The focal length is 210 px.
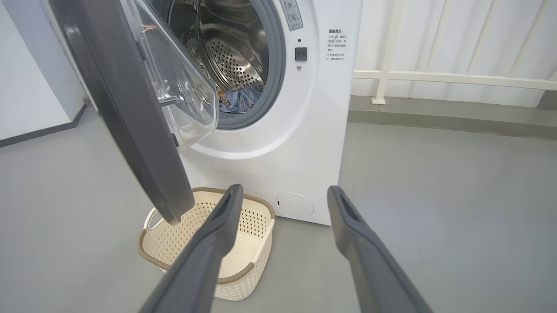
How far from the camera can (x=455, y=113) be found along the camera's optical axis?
3.371 feet

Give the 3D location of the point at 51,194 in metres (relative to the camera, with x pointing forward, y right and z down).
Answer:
(0.792, -0.885, 0.148)

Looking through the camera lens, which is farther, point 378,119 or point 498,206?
point 378,119

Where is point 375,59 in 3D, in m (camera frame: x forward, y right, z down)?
(1.029, 0.473, -0.470)

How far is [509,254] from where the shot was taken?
1.635 feet

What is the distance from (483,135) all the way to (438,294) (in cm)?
95.0

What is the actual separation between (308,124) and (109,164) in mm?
973

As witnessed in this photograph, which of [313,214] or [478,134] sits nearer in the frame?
[313,214]

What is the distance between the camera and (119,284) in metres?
0.499

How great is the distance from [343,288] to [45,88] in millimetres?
1701

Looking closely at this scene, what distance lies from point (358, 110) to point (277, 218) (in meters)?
0.708

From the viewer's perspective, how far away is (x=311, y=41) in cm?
35.9

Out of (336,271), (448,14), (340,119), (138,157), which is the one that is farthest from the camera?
(448,14)

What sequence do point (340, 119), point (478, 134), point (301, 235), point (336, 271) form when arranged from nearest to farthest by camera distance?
point (340, 119) → point (336, 271) → point (301, 235) → point (478, 134)

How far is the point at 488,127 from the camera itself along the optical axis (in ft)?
3.263

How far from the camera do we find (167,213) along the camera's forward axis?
0.712ft

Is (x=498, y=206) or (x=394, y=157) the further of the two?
(x=394, y=157)

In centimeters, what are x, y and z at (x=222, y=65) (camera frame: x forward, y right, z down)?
(74.5, -19.6, -31.6)

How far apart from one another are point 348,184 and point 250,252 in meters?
0.402

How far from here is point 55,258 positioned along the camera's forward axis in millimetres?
562

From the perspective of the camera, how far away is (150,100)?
167mm

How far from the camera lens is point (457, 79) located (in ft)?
3.086

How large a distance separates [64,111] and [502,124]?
2.326 metres
